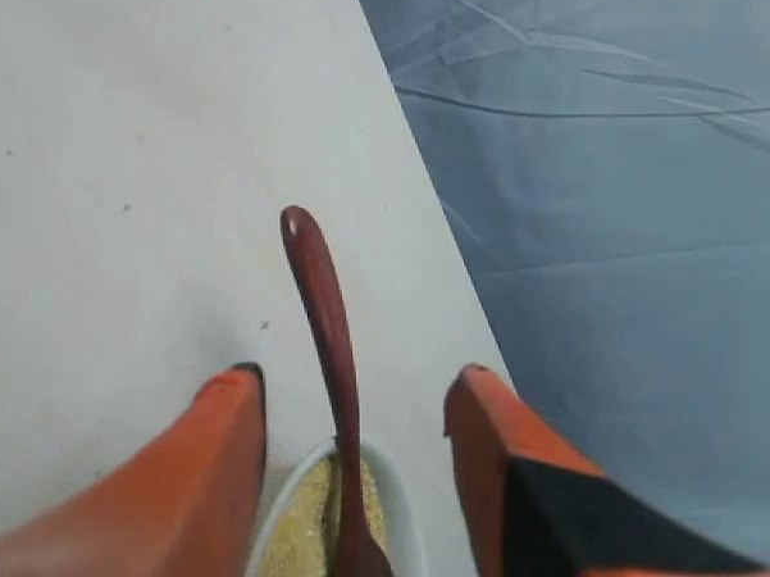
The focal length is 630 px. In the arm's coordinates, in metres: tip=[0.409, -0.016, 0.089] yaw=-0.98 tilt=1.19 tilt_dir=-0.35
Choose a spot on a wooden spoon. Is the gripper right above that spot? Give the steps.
Wooden spoon: at (358, 558)
Where the gripper would land: (4, 401)
Error right in the picture ≈ 0.101 m
Error up in the picture ≈ -0.054 m
Picture right, in the arm's axes = (cos(yaw), sin(yaw)) = (cos(-0.98), sin(-0.98)) = (0.557, -0.830)
Picture up, in the arm's axes = (-sin(yaw), cos(yaw)) = (0.830, 0.557)
Move = error right × picture right + error up × picture up = 0.101 × (0.557, -0.830) + (-0.054) × (0.830, 0.557) = (0.011, -0.114) m
Goal = tip + move = (0.409, -0.016) + (0.011, -0.114) = (0.420, -0.130) m
Distance to move = √(0.011² + (-0.114)²) = 0.115 m
Lined up (within 0.02 m)? 0.115 ≥ 0.02, so no
